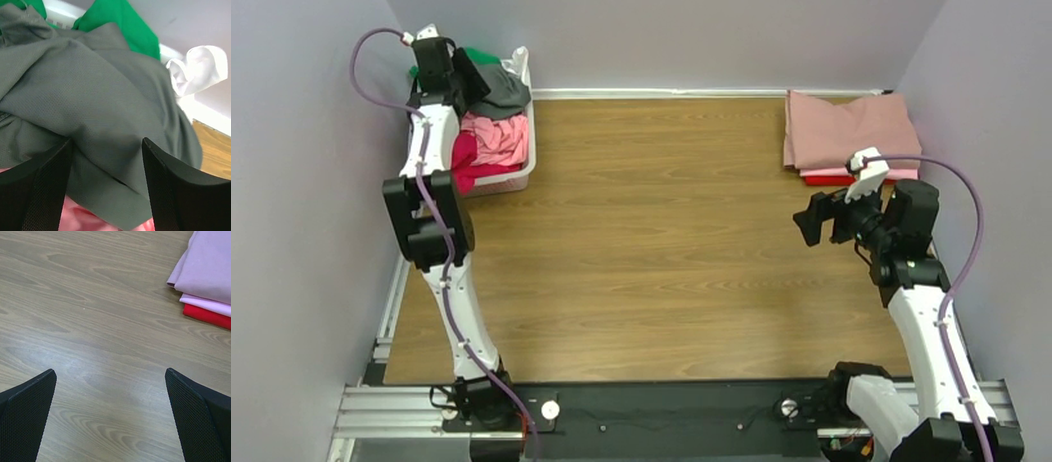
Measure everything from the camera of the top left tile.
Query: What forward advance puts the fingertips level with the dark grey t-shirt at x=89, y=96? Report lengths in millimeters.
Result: 18 mm
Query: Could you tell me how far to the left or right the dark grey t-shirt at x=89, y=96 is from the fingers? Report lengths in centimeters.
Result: Left 1.2 cm
